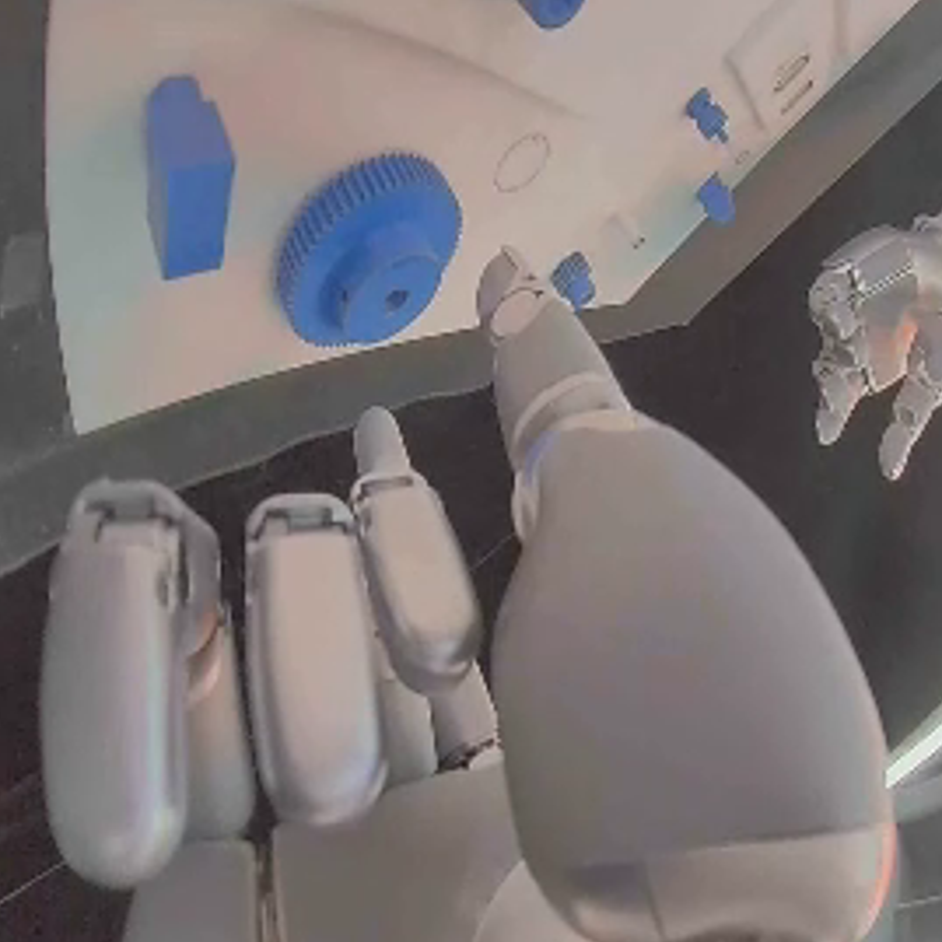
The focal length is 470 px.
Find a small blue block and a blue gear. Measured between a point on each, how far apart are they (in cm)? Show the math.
Small blue block: at (183, 169), depth ~ 5.7 cm
Blue gear: at (369, 239), depth ~ 12.3 cm
Difference in the image plane ~ 1.9 cm
Depth difference = 12.3 - 5.7 = 6.6 cm
Straight-line distance = sqrt(difference in the image plane**2 + depth difference**2) = sqrt(1.9**2 + 6.6**2) = 6.9 cm
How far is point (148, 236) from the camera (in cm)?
8.5
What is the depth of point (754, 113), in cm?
22.6
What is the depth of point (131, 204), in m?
0.076
